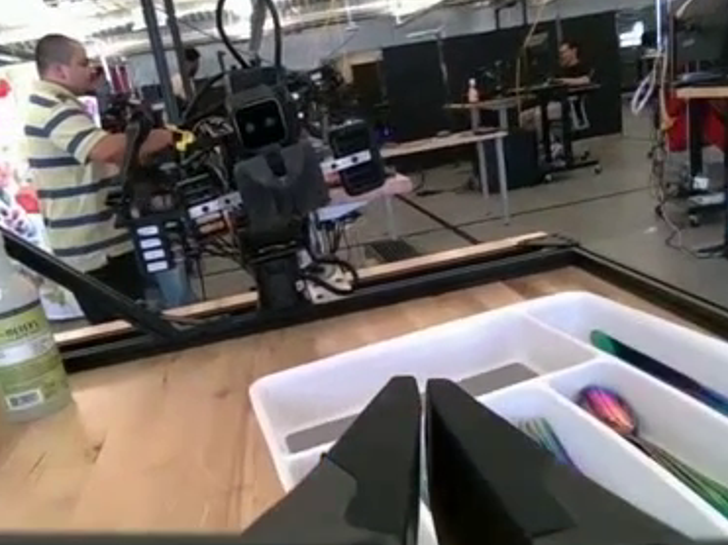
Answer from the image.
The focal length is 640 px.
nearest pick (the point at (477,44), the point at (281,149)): The point at (281,149).
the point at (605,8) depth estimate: 548 centimeters.
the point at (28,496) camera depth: 48 centimeters.
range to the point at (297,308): 75 centimeters.
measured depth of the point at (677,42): 361 centimeters.
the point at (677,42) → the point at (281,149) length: 375 centimeters.
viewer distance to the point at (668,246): 382 centimeters.
